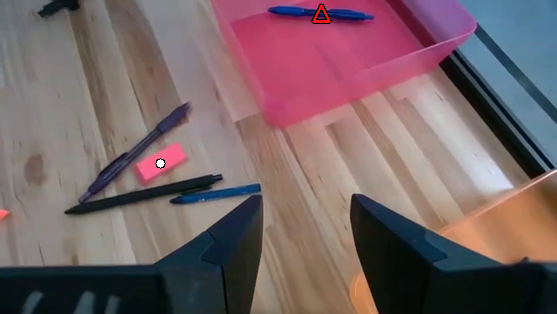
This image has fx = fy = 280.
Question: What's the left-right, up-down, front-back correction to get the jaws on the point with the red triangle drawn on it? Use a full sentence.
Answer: In gripper coordinates, the offset from the fingertips to the point with the red triangle drawn on it is 40 millimetres right, 103 millimetres up and 321 millimetres forward.

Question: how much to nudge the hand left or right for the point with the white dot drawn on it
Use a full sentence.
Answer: With respect to the gripper tips, the lateral displacement of the point with the white dot drawn on it is 134 millimetres left.

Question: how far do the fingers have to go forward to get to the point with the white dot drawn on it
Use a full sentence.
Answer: The axial distance from the jaws to the point with the white dot drawn on it is 167 millimetres.

